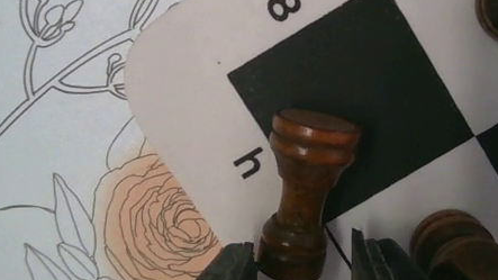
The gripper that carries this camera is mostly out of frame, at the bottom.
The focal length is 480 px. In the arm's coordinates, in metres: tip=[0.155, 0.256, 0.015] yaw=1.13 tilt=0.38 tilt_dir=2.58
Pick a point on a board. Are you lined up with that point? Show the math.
Board: pixel (333, 30)
Where the gripper would land: (314, 269)
Gap right in the picture: about 0.005 m
Gap up in the picture: about 0.046 m
Picture right, in the arm's axes = (cos(yaw), sin(yaw)) = (cos(1.13), sin(1.13)) = (0.427, 0.904)
Picture up, in the arm's axes = (-sin(yaw), cos(yaw)) = (-0.904, 0.427)
Move = gap right * picture right + gap up * picture up = 0.005 * (0.427, 0.904) + 0.046 * (-0.904, 0.427) = (-0.039, 0.024) m
Target = tip + move = (0.155, 0.256) + (-0.039, 0.024) = (0.116, 0.280) m
Length of the move = sqrt((-0.039)^2 + 0.024^2) = 0.046 m
Lined up (within 0.02 m)? 0.046 >= 0.02, so no
